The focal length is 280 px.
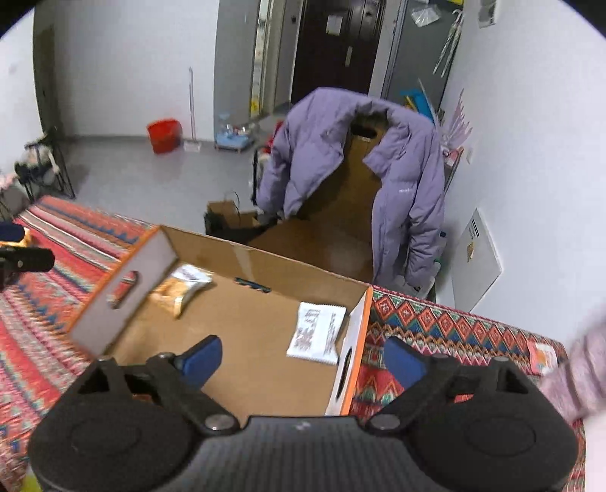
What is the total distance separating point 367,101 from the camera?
0.755 metres

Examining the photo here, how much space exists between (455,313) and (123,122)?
141.56 inches

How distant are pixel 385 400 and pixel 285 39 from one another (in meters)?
4.341

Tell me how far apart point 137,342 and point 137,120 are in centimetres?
319.5

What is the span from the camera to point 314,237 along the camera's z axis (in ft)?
3.440

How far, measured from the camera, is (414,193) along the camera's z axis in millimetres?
858

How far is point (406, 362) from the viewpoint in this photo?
0.105 metres

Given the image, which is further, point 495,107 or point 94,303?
point 495,107

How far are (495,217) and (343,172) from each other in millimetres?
631

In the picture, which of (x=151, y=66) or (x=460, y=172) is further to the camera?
(x=151, y=66)

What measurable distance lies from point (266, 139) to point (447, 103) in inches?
73.51

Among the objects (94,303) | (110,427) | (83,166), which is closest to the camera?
(110,427)

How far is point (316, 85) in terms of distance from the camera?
3685 mm

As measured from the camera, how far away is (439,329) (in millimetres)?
404

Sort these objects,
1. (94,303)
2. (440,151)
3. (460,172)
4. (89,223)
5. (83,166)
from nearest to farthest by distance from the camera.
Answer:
(94,303) → (89,223) → (440,151) → (460,172) → (83,166)

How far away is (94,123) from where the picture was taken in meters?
2.468

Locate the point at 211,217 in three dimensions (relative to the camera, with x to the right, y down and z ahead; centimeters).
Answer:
(-42.6, -25.4, 122.1)

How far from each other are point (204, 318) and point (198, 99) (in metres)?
2.604

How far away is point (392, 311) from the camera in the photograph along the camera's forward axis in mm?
418

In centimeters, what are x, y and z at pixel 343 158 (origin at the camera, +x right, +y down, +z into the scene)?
(13.0, -39.2, 89.9)

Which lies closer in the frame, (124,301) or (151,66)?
(124,301)

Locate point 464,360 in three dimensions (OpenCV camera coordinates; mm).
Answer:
(243, 133, 366)

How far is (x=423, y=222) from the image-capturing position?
905 mm
